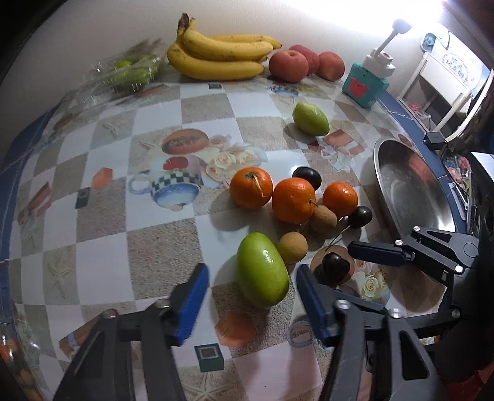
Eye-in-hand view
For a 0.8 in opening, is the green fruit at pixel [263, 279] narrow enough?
Nope.
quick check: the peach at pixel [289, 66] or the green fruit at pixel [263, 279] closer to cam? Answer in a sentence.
It's the green fruit.
